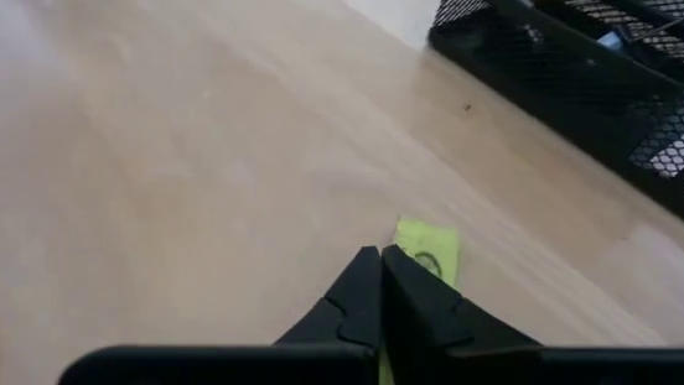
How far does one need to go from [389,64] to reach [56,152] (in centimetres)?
12.7

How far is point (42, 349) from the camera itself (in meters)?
0.089

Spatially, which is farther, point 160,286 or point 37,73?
point 37,73

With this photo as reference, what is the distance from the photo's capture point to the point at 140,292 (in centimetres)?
9.9

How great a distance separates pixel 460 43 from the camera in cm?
18.5

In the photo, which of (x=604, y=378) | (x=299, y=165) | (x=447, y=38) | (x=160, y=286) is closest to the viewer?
(x=604, y=378)

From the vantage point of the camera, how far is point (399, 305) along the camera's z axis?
0.080 metres

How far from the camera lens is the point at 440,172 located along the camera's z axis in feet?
0.429

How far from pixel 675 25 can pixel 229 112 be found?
171mm

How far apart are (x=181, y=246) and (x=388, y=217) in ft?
0.193

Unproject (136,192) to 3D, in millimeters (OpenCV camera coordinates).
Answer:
(-61, 0, 117)

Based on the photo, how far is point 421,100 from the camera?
0.516 ft

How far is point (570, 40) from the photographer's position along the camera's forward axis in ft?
0.485

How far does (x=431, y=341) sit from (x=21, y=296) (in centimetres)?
9.8

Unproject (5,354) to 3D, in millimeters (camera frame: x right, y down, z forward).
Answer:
(-75, 36, 87)

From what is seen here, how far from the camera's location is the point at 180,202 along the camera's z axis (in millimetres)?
117

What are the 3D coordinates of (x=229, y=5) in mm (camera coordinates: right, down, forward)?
(-52, -87, 185)

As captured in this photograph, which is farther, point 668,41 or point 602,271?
point 668,41

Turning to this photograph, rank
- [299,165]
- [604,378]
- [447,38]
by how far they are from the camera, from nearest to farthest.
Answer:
[604,378] < [299,165] < [447,38]

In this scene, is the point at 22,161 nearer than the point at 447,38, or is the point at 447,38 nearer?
the point at 22,161

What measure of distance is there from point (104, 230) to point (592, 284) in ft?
0.448

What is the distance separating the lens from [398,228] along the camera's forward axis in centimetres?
11.4

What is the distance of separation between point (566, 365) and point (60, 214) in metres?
0.124
